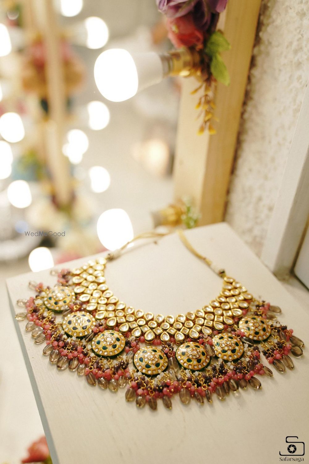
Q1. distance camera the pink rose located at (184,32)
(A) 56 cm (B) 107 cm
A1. (A) 56 cm

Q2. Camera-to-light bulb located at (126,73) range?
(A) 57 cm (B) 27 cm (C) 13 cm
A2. (A) 57 cm

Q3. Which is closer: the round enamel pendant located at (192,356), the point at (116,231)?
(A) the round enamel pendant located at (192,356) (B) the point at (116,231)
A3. (A) the round enamel pendant located at (192,356)

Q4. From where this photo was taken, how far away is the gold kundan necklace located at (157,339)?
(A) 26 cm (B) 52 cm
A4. (B) 52 cm

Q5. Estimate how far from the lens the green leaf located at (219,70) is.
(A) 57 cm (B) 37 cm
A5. (A) 57 cm

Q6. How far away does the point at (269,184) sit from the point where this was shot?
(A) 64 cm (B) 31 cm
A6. (A) 64 cm

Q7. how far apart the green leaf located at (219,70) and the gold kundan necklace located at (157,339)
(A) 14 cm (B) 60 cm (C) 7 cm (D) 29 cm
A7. (D) 29 cm

